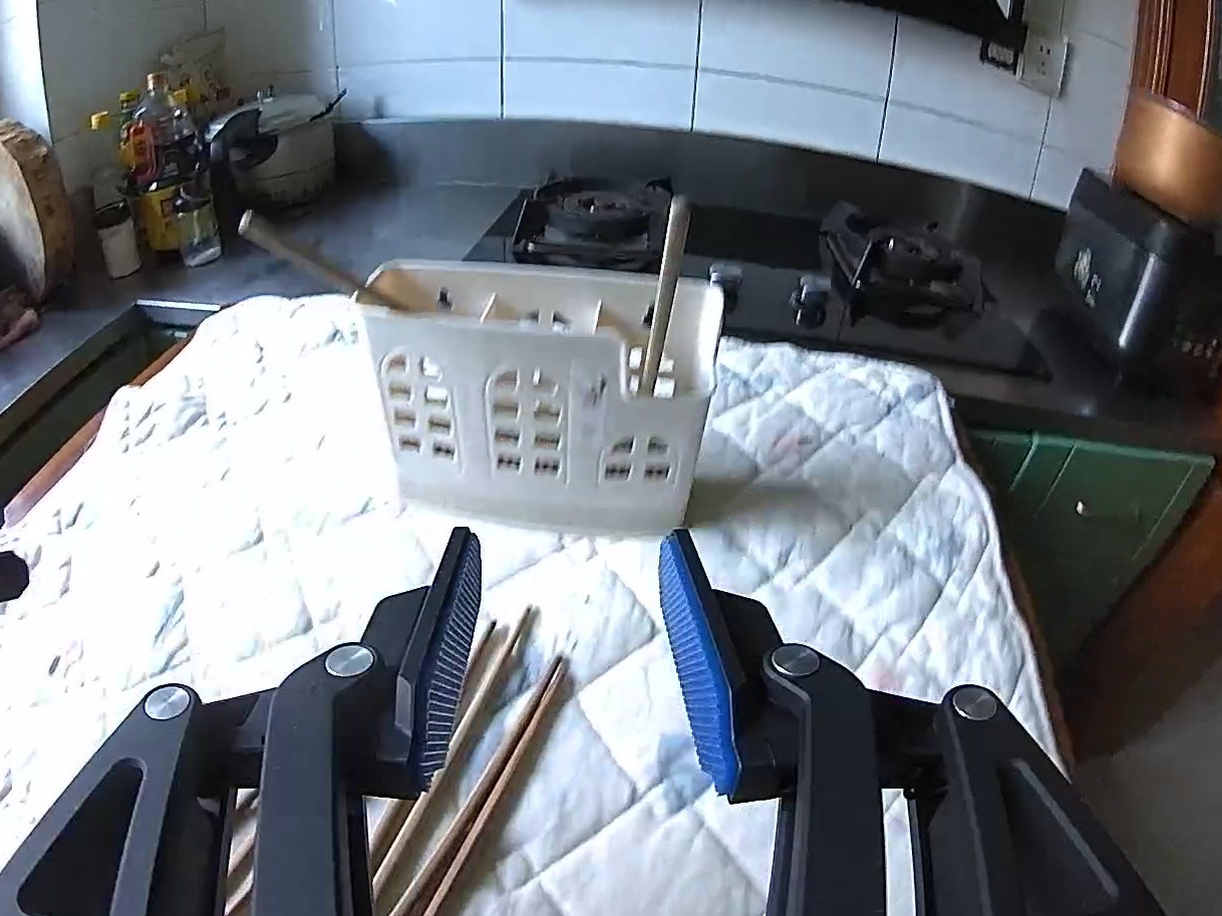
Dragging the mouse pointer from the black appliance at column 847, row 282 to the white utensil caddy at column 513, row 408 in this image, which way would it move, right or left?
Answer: left
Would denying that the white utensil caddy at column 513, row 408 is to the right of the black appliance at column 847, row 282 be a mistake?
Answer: no
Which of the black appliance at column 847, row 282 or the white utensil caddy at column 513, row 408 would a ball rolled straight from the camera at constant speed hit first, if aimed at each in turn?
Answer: the white utensil caddy
